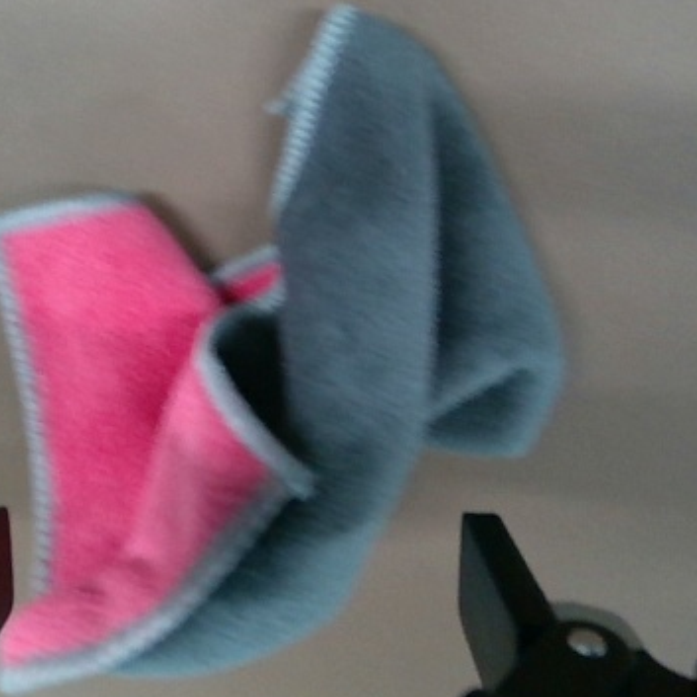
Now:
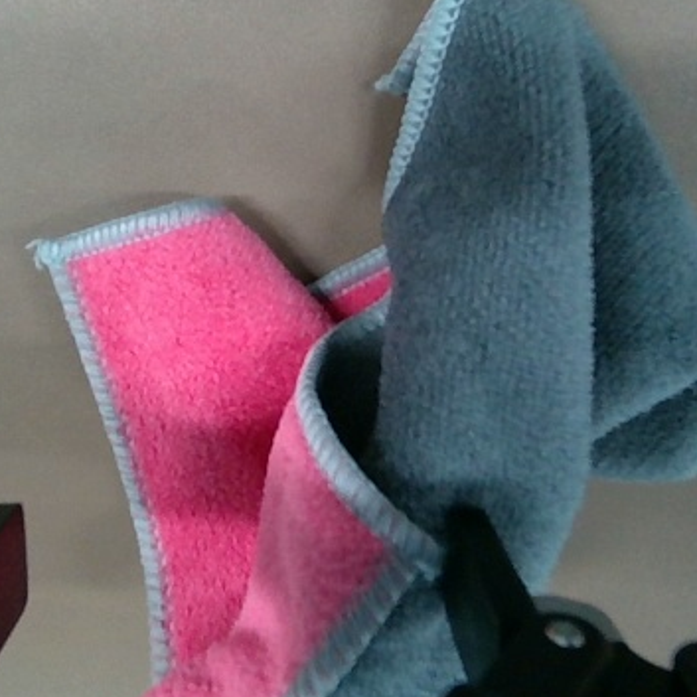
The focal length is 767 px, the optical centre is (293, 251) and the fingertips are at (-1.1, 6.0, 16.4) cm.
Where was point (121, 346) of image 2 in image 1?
[39, 312]
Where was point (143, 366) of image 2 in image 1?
[57, 330]
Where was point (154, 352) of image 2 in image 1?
[68, 318]
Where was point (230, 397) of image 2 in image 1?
[130, 362]
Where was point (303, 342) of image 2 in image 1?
[196, 319]
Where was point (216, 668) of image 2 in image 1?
[102, 581]
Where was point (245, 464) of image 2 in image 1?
[138, 420]
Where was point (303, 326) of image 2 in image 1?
[197, 306]
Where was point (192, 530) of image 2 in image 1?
[89, 475]
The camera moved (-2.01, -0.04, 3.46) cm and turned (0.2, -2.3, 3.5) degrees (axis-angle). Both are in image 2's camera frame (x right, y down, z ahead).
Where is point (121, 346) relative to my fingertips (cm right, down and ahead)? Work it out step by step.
Same point in image 1: (39, 312)
Lens distortion: small
With the camera's turn undone = (39, 312) rotated by (-0.2, 2.3, -3.5) degrees = (77, 328)
Disparity in x = 77 - 121 = -44 px
Pixels from centre = 77 - 293 = -216 px
Depth = (focal length * move right - pixels from centre * move ahead) / disparity = (767 * (-2.01) - (-216) * 3.46) / (-44) = (-1541.67 - (-747.36)) / (-44) = -794.31 / (-44) = 18.1 cm
Right of the camera = (x - centre x) * depth / focal length = (121 - 293) * 18.1 / 767 = -4.1 cm
Down from the camera = (y - centre y) * depth / focal length = (346 - 251) * 18.1 / 767 = 2.2 cm
From the fingertips = (right, down, depth) - fingertips = (-4.1, 2.2, 18.1) - (-1.1, 6.0, 16.4) = (-3.0, -3.8, 1.7) cm
If I closed now, would that point be between the fingertips? no
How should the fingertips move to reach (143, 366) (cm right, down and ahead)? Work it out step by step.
Same point in image 1: (57, 330)
Lens distortion: small
With the camera's turn undone = (57, 330) rotated by (-0.2, 2.3, -3.5) degrees = (95, 345)
Disparity in x = 95 - 143 = -48 px
Pixels from centre = 95 - 293 = -198 px
Depth = (focal length * move right - pixels from centre * move ahead) / disparity = (767 * (-2.01) - (-198) * 3.46) / (-48) = (-1541.67 - (-685.08)) / (-48) = -856.59 / (-48) = 17.8 cm
Right of the camera = (x - centre x) * depth / focal length = (143 - 293) * 17.8 / 767 = -3.5 cm
Down from the camera = (y - centre y) * depth / focal length = (366 - 251) * 17.8 / 767 = 2.7 cm
From the fingertips = (right, down, depth) - fingertips = (-3.5, 2.7, 17.8) - (-1.1, 6.0, 16.4) = (-2.4, -3.3, 1.4) cm
If I closed now, would that point be between the fingertips? no
